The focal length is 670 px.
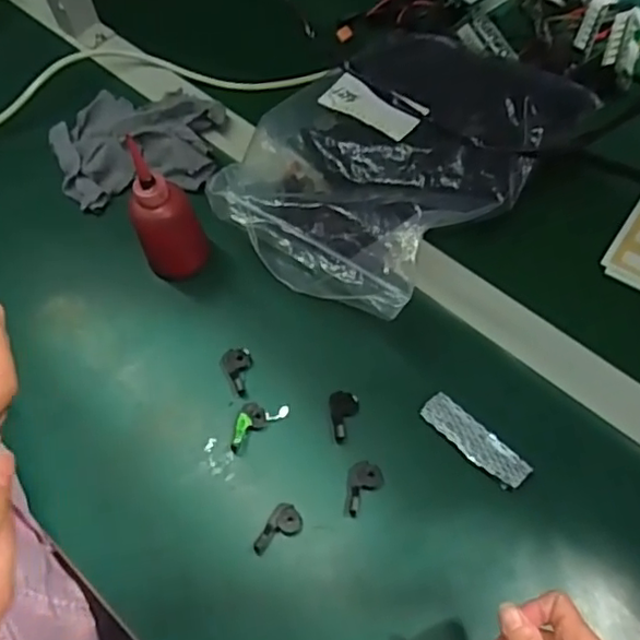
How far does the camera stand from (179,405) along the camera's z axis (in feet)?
2.045

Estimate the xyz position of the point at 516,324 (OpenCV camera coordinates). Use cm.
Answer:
(18.5, 0.5, 62.8)

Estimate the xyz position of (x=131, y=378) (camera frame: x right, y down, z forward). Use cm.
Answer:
(-18.2, 5.6, 64.4)

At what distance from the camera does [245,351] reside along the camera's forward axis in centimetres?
62.9

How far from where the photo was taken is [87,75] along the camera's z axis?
0.819 meters

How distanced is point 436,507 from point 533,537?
80 mm

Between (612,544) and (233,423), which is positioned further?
(233,423)

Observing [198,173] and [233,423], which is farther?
[198,173]

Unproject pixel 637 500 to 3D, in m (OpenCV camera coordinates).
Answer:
(0.260, 0.148, 0.548)

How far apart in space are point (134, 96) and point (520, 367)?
55.2cm

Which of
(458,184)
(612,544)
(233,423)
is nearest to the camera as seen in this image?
(612,544)

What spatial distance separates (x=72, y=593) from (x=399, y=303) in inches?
14.55

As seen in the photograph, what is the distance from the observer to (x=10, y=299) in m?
0.782

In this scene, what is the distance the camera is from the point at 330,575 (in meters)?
0.548

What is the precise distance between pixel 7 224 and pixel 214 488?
0.419 m

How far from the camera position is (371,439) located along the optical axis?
1.932 feet

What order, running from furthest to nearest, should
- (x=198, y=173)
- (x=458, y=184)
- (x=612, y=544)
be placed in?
1. (x=198, y=173)
2. (x=458, y=184)
3. (x=612, y=544)

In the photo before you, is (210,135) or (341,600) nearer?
(341,600)

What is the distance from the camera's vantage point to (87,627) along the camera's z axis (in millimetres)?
581

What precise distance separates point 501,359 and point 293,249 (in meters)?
0.214

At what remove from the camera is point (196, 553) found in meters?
0.582

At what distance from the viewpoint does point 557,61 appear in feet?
2.578

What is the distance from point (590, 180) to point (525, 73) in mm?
134
